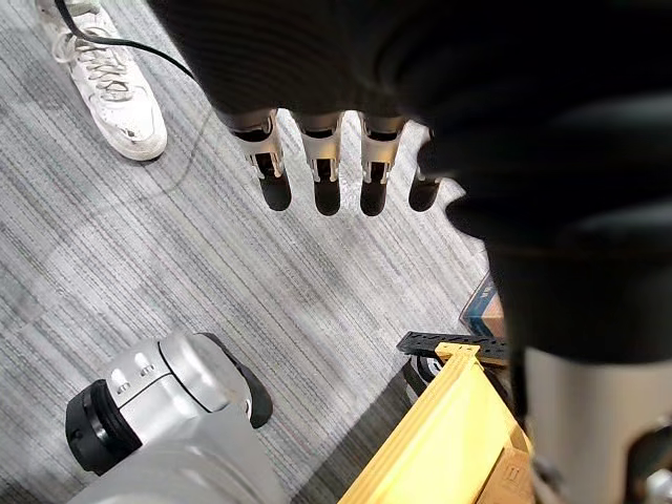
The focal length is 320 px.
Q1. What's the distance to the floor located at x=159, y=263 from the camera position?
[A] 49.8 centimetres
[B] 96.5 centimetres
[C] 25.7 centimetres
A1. A

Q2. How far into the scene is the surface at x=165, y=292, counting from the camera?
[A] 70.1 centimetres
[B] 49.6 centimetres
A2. B

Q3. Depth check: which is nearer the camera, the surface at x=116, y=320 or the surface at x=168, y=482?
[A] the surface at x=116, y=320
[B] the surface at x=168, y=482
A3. B

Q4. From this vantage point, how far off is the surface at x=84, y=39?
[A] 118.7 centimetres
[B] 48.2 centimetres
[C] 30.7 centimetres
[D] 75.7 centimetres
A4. B

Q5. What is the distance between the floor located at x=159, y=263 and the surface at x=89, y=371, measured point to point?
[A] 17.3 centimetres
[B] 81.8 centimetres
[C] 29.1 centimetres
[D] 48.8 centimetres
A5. A

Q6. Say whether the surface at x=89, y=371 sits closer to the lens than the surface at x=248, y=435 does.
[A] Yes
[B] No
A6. B

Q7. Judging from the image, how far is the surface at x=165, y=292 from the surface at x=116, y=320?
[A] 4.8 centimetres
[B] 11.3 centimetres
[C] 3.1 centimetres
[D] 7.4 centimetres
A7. D

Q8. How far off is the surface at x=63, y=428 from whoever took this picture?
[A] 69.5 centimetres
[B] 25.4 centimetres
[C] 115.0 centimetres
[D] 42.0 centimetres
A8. D

